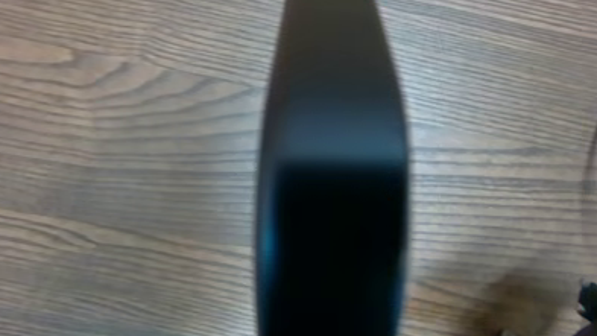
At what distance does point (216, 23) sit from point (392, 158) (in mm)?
354

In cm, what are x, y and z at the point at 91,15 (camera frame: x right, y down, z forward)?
(-15.0, -11.0, 35.9)

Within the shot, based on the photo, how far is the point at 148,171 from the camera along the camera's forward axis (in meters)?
0.362

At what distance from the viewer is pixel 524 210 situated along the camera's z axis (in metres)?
0.393

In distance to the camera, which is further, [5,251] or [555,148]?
[555,148]

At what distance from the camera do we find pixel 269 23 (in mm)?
374

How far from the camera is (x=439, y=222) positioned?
38.6cm

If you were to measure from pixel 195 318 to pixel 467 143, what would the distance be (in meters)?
0.248

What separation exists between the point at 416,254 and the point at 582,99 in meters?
0.184

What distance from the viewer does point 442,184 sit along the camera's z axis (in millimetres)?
386

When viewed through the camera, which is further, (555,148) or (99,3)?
(555,148)

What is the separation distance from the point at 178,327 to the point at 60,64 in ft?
0.691

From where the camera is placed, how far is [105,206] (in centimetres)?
35.8

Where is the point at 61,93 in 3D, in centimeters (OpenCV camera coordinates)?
(-17.2, -5.4, 35.6)

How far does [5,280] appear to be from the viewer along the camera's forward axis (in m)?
0.349

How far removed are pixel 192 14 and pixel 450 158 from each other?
225 mm

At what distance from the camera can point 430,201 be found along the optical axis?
385 mm

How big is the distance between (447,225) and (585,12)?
20.6cm

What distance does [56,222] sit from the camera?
354mm

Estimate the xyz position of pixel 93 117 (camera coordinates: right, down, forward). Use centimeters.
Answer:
(-14.9, -3.6, 35.8)

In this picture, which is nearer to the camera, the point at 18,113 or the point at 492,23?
the point at 18,113
